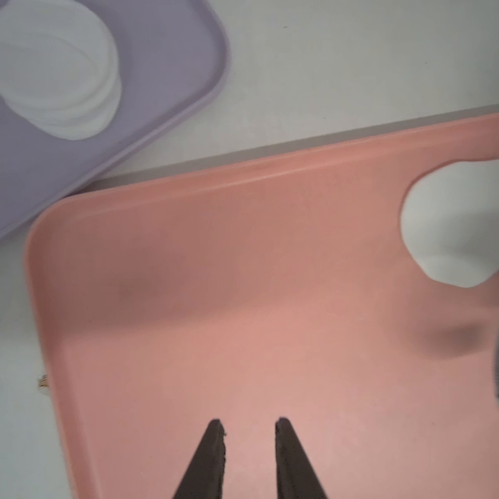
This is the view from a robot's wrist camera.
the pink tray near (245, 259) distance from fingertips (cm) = 11
